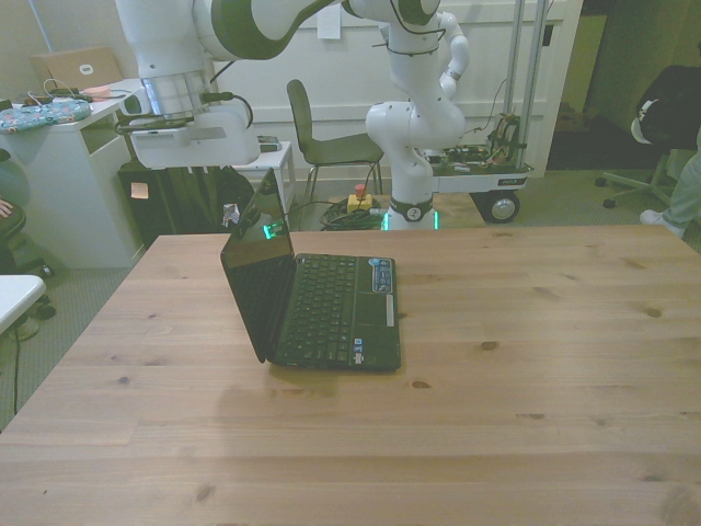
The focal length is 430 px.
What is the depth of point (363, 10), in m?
0.845
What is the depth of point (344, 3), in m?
0.862
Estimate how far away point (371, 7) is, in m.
0.822
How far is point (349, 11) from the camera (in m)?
0.873
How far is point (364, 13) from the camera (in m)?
0.853
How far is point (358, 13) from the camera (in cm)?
86.7
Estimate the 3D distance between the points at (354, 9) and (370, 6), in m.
0.052
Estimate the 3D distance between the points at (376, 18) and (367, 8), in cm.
2.6
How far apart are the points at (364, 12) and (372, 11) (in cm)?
2.6
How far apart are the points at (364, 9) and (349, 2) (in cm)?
3.6
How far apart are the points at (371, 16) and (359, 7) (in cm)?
2.9
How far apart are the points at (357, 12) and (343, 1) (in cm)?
3.5
